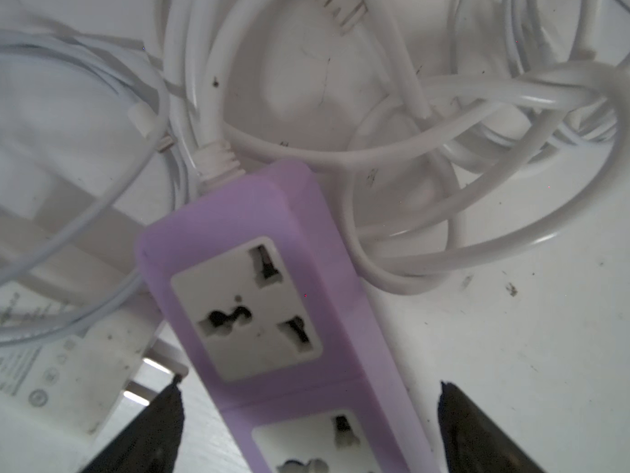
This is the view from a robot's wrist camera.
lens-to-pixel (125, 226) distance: 11.5 cm
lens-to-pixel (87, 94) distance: 10.8 cm
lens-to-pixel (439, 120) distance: 11.9 cm
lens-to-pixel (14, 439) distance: 11.7 cm
